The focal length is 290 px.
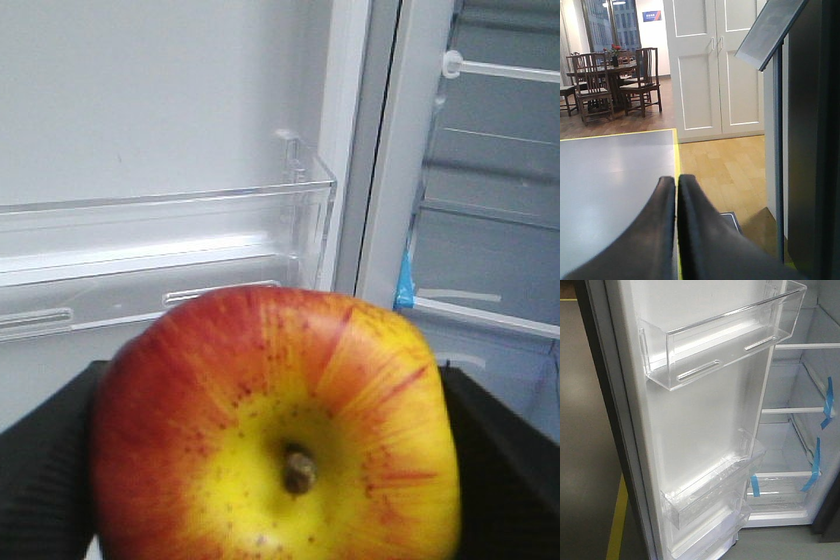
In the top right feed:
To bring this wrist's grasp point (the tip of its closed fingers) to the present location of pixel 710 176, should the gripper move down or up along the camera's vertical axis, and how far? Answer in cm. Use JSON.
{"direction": "down", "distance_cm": 24.3}

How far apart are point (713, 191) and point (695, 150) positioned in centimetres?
73.4

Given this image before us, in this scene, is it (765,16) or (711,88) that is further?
(711,88)

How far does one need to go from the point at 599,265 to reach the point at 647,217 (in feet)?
0.08

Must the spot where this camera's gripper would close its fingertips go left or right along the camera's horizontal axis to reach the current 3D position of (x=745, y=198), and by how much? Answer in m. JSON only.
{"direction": "right", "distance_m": 0.283}

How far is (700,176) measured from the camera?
6.990ft

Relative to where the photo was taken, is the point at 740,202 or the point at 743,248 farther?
the point at 740,202

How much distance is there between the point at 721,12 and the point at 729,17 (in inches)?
2.84

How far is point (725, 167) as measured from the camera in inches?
87.52

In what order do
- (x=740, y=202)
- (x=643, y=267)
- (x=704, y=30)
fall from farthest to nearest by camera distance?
(x=704, y=30), (x=740, y=202), (x=643, y=267)

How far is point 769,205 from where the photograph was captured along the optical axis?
1735 mm

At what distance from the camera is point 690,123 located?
2817mm

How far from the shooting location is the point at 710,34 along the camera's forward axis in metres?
2.50

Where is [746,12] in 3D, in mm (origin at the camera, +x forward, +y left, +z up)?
(2477, -394, 1091)

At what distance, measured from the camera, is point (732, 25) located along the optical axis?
8.178 feet

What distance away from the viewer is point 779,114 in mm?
812

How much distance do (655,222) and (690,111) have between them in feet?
8.87

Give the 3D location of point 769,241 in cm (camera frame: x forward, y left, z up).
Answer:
(147.3, -33.6, -49.2)

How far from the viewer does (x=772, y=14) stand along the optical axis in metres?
0.72

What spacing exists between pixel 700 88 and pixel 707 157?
2.210ft

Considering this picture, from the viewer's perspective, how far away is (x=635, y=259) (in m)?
0.06

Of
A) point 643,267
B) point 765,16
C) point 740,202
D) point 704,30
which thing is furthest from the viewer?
point 704,30

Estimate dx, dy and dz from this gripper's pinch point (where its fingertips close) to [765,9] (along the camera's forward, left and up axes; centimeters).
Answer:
(70.9, -19.6, 39.8)

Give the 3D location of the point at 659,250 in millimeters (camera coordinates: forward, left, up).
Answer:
(68, 9, -26)

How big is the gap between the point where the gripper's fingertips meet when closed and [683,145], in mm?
2628

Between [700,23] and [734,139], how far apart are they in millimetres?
1081
